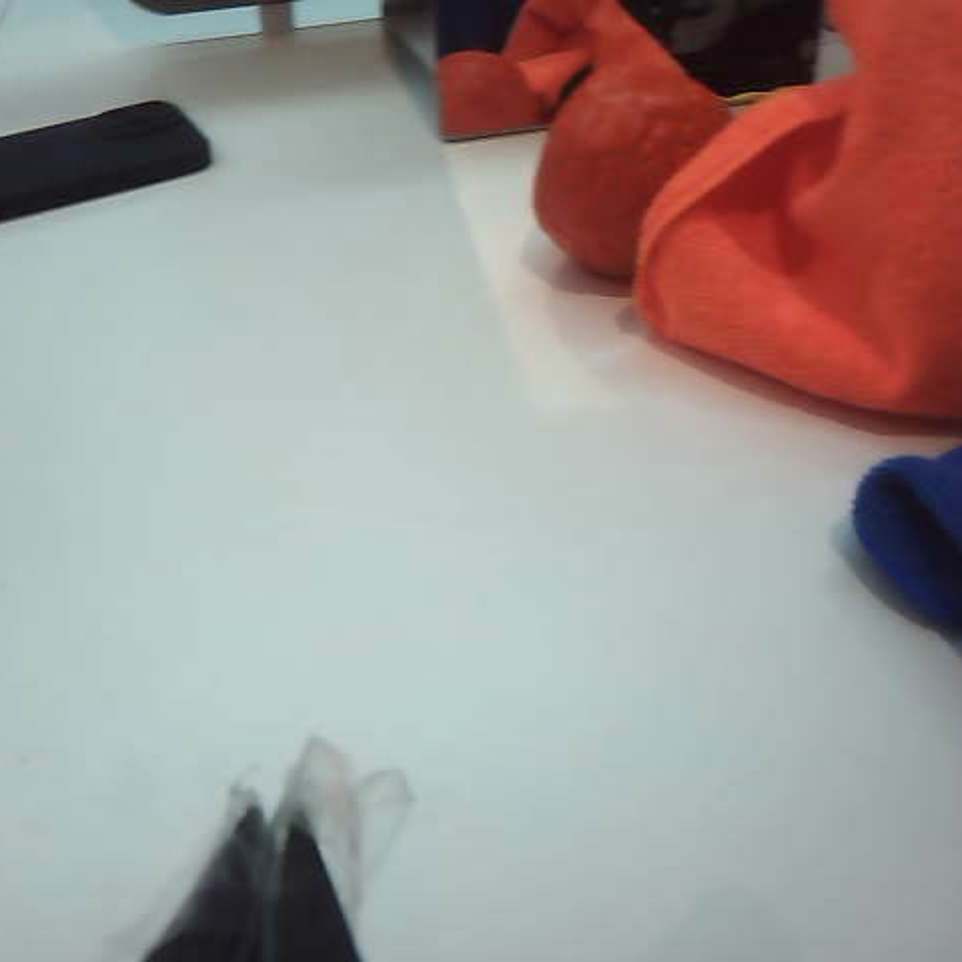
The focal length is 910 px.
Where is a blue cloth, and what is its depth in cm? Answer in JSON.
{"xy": [918, 506], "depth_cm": 22.4}
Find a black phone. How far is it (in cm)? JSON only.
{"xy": [139, 145], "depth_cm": 46.6}
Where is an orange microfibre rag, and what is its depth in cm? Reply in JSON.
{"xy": [812, 251], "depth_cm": 29.3}
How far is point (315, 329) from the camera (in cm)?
34.5
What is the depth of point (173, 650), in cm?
23.8
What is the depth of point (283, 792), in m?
0.20
